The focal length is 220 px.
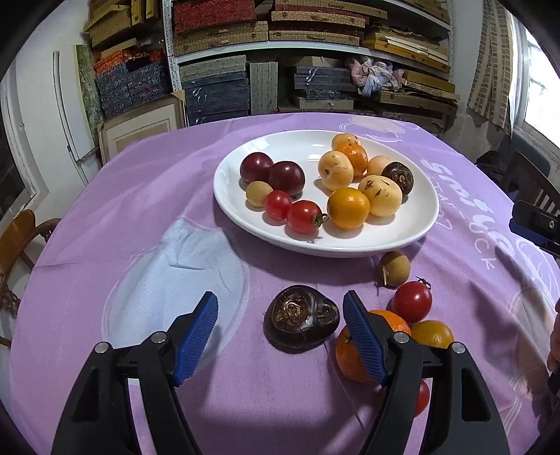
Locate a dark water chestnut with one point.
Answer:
(301, 317)

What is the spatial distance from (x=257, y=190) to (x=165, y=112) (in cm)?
119.0

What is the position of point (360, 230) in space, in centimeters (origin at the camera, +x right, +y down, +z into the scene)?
(7.5, -0.7, 19.6)

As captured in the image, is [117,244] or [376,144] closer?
[117,244]

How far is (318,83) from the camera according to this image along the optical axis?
40.34 inches

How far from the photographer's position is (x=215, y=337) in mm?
139

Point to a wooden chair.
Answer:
(18, 238)

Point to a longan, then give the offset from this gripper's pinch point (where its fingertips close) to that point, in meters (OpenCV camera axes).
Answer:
[394,268], offset (0.088, -0.011, 0.019)

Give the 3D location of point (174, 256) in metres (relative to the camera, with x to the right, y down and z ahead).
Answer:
(-0.095, 0.015, 0.174)

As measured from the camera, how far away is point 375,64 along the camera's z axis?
3.042 feet

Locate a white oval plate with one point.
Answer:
(403, 231)

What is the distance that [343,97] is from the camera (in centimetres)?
108.6

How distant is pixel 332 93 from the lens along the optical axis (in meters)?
1.07

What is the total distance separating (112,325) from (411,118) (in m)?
1.65

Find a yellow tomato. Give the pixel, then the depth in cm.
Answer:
(432,334), 9.8 cm

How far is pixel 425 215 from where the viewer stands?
18.3cm

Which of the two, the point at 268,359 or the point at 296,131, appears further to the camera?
the point at 296,131

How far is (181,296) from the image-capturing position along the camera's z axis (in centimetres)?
16.1

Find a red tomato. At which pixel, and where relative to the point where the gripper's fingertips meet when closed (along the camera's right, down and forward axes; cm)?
(411, 301), offset (9.1, 0.9, -0.5)

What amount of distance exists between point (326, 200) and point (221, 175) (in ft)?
0.39

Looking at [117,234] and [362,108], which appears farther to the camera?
[362,108]

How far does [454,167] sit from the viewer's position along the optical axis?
13.10 inches

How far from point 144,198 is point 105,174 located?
266 millimetres
